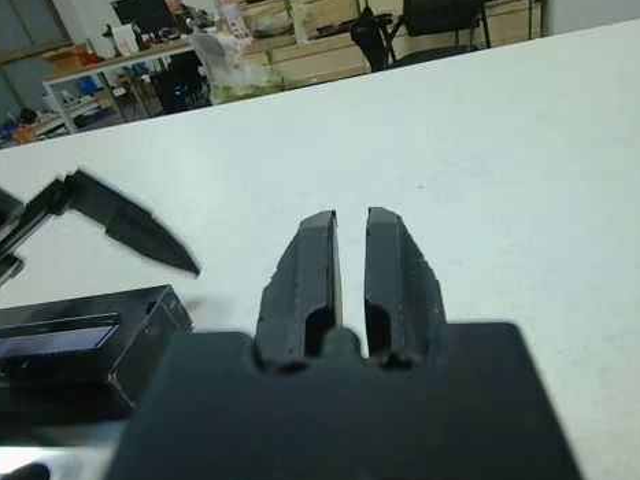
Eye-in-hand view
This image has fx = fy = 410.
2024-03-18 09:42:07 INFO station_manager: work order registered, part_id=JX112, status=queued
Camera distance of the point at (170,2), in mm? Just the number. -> 3292
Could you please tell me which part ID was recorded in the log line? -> The recorded part ID is JX112.
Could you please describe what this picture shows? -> A dark gripper with two fingers points out over a wide white surface, with another dark, pointed mechanical part and a black boxy object at the left, and a cluttered room with a desk, a chair and stacked boxes in the background.
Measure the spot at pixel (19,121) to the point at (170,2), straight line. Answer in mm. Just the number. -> 1681
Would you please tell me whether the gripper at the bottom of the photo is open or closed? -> The gripper is slightly open, with a narrow gap between its fingers.
